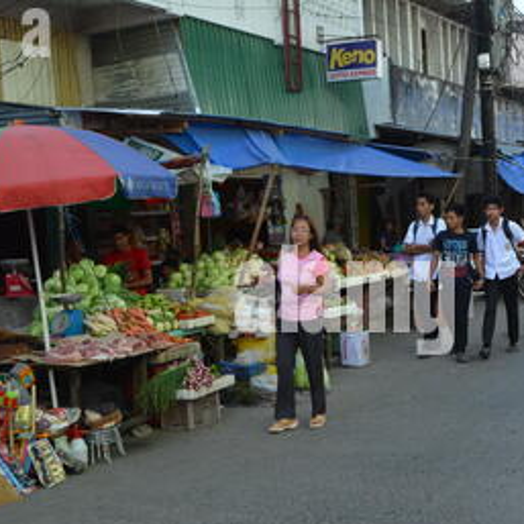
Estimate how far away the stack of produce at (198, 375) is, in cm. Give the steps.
Endpoints: (183, 377), (215, 377)
Physical size: about 28.6 cm
Apparent size = 215 - 183 = 32 px
Focal length: about 850 px
Depth = focal length * physical size / apparent size = 850 * 28.6 / 32 = 759.7 cm
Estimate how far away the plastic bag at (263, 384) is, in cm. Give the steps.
Endpoints: (250, 383), (276, 383)
Physical size: about 26.9 cm
Apparent size = 276 - 250 = 26 px
Depth = focal length * physical size / apparent size = 850 * 26.9 / 26 = 879.4 cm
